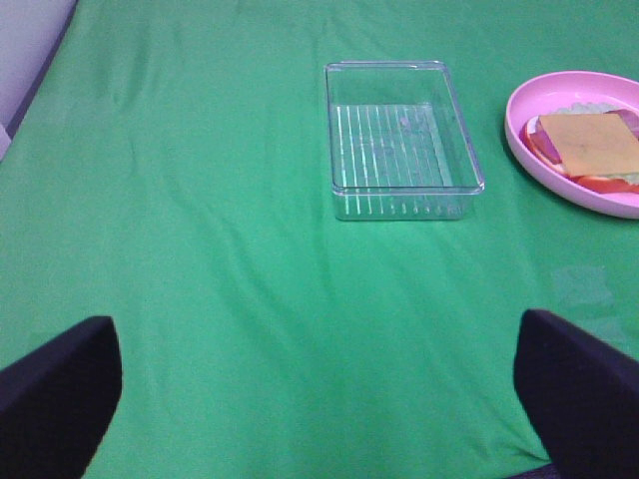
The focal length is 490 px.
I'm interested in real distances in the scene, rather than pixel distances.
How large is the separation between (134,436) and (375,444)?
163 mm

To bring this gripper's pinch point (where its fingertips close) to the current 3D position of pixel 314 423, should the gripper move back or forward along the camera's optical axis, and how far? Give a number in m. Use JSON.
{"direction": "forward", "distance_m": 0.222}

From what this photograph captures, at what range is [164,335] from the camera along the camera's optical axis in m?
0.381

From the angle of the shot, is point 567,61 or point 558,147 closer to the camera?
point 558,147

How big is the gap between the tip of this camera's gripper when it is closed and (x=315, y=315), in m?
0.278

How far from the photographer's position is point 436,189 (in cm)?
43.6

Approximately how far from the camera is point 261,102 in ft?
1.858

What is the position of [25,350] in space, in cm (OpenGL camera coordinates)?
(-21.8, -9.9, -37.0)

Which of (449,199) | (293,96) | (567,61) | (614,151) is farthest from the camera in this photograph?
(567,61)

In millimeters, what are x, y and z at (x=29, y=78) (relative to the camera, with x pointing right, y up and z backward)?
(-341, 165, -589)

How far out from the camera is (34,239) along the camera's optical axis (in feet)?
1.429

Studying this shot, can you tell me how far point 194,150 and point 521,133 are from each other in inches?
13.50

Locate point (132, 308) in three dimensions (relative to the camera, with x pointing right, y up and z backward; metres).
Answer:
(-0.148, -0.073, -0.395)

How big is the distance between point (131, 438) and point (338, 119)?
0.369m

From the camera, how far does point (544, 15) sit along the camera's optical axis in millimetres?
707

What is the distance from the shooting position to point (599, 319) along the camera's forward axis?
1.314ft

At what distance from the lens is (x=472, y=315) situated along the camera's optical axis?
39.9 centimetres

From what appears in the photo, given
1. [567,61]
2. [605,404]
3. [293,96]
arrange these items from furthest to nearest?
[567,61]
[293,96]
[605,404]

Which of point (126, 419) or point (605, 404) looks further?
point (126, 419)

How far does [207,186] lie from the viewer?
0.481 metres

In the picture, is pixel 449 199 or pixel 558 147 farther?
pixel 558 147

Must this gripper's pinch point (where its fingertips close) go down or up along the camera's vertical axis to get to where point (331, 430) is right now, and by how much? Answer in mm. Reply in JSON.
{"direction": "down", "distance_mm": 114}

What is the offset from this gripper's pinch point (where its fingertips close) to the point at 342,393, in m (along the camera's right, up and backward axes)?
(0.018, -0.095, -0.235)

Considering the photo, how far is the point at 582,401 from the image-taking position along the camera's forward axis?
96 millimetres

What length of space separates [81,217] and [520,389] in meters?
0.427

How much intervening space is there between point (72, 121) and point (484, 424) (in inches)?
19.39

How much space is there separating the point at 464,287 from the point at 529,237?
8.9cm
